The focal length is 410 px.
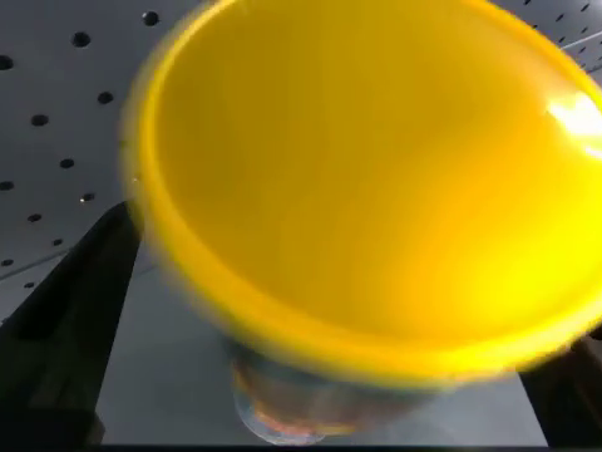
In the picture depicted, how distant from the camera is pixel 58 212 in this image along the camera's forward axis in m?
0.22

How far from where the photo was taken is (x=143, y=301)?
26.0cm

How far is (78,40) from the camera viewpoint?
6.39 inches

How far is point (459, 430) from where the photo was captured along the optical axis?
0.749ft

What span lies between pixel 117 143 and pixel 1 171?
0.06m

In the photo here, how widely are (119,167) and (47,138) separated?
40 millimetres

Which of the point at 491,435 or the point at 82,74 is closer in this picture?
the point at 82,74

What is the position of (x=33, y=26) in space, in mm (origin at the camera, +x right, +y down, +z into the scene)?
(-103, -77, 151)

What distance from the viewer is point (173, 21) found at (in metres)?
0.17

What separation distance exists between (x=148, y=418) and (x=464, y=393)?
0.593 ft

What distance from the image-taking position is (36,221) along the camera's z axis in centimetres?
21.5

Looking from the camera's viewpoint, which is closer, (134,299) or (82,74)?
(82,74)

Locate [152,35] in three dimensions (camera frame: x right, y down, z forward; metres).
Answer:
(-0.064, -0.083, 0.174)

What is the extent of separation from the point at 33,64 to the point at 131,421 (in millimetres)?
186

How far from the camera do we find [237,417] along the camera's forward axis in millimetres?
226

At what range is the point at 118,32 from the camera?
0.17 meters

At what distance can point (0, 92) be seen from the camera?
162 millimetres

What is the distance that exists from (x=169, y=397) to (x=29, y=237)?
120mm

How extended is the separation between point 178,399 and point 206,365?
0.079 feet

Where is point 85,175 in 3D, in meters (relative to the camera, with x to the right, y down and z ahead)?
(-0.115, -0.027, 0.212)
